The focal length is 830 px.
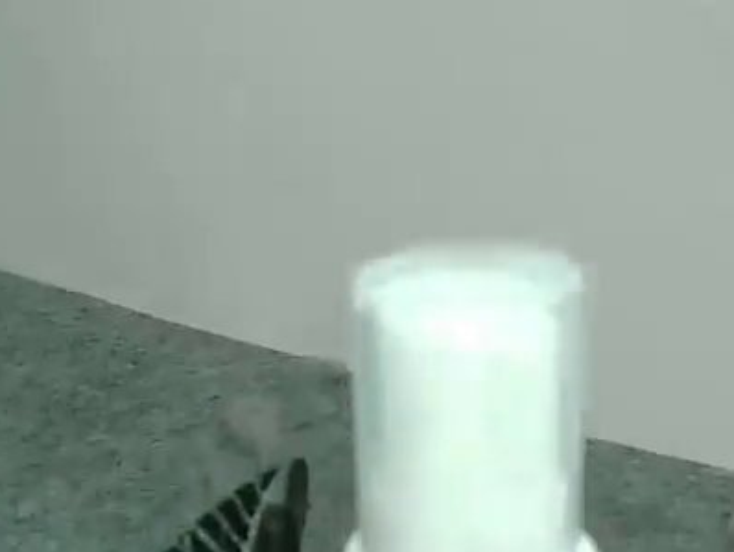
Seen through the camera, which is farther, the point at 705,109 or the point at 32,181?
the point at 32,181

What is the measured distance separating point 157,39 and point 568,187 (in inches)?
6.33

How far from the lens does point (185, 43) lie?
1.014 feet

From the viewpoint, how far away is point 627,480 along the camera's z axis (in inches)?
10.42

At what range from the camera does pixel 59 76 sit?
34.2 cm

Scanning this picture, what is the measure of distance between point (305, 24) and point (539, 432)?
244mm

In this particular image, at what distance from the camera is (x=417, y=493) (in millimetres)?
64

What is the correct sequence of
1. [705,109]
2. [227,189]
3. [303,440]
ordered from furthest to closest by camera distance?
[227,189]
[303,440]
[705,109]

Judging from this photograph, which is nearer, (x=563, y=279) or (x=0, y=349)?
(x=563, y=279)

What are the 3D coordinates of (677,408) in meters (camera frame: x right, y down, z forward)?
(0.102, 0.044, 0.270)

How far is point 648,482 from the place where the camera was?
26.4cm

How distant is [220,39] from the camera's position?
30.2cm

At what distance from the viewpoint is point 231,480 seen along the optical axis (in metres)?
0.263

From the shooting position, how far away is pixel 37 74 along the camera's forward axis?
0.347 meters

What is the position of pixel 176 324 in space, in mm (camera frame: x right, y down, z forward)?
(-81, 21, 355)

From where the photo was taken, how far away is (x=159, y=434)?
0.285m

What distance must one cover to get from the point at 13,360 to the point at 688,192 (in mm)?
253

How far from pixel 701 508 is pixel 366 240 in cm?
14.3

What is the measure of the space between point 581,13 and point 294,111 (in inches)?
4.13

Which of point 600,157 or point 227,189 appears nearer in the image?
point 600,157

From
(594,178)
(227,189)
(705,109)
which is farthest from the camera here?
(227,189)

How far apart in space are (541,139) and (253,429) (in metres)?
0.137

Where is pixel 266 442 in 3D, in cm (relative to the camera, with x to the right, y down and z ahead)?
(-3.4, 5.6, 28.1)
